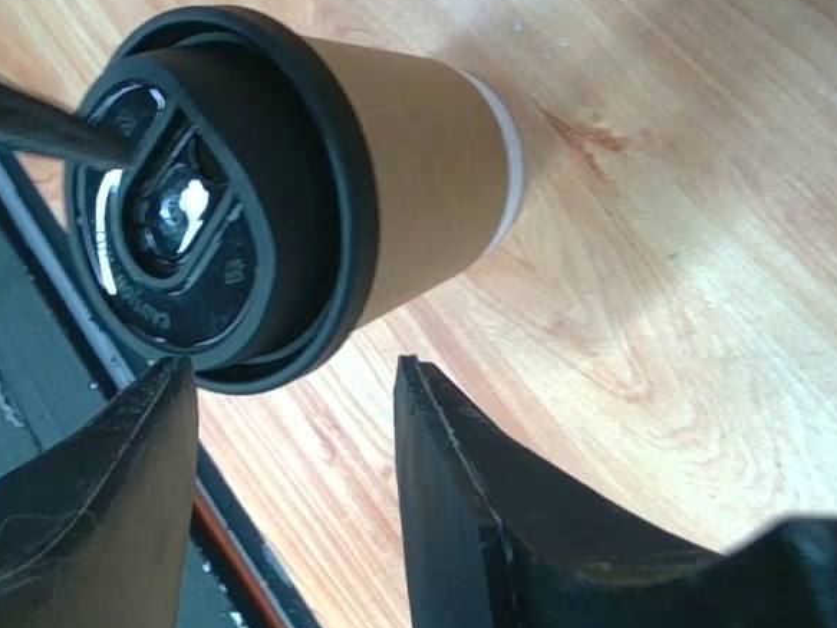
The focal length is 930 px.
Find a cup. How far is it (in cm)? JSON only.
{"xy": [315, 193], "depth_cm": 18.2}
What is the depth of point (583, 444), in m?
0.263
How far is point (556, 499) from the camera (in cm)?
8.7
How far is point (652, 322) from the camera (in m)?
0.243
